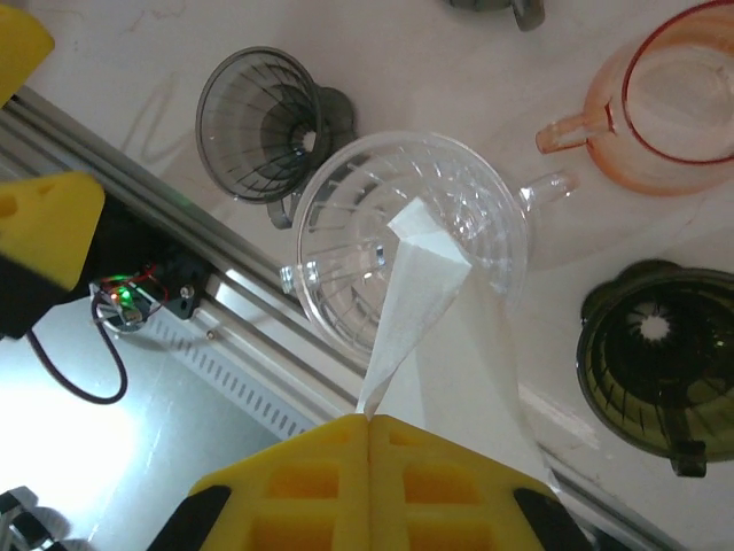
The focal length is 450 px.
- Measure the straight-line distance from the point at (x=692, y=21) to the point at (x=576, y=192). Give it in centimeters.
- 11.5 cm
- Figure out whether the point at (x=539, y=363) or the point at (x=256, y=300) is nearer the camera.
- the point at (x=539, y=363)
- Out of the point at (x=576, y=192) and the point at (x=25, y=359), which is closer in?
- the point at (x=576, y=192)
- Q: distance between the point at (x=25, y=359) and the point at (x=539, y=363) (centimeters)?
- 64.2 cm
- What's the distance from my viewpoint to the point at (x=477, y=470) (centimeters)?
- 6.8 cm
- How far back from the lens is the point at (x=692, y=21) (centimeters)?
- 26.7 cm
